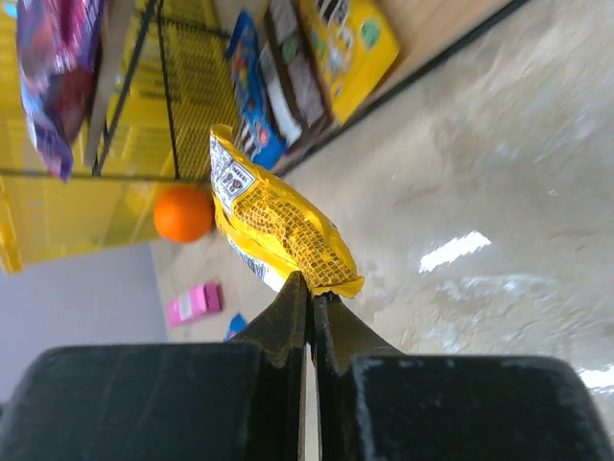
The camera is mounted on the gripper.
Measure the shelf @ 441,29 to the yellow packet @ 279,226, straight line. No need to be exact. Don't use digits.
fourteen centimetres
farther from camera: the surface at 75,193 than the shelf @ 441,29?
yes
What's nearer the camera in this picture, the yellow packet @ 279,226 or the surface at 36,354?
the yellow packet @ 279,226
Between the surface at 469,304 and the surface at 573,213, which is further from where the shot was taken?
the surface at 469,304
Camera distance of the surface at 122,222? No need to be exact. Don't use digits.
fifty-five centimetres
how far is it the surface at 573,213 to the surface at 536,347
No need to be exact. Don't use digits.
seven centimetres
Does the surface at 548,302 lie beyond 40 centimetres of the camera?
no
